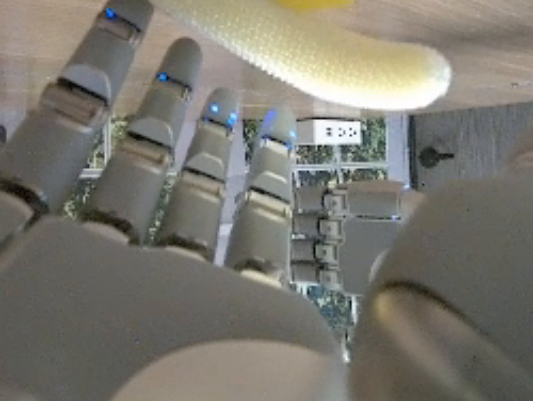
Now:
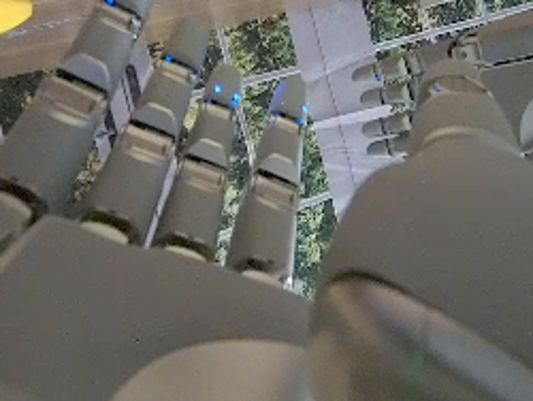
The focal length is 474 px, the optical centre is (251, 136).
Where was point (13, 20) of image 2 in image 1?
out of view
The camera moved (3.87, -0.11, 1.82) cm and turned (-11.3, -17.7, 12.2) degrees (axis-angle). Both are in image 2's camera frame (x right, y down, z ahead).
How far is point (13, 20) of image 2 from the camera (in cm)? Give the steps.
Match in image 1: out of view, so can't triangulate
Depth ≈ 27.0 cm
